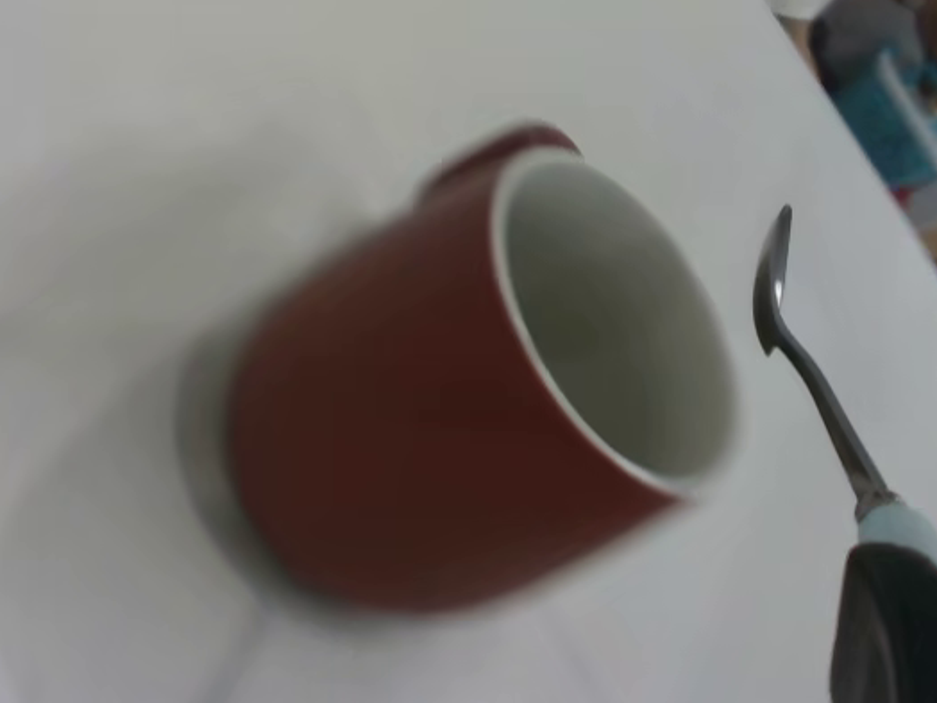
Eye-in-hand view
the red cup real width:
74mm.
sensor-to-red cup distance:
190mm.
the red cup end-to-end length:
110mm.
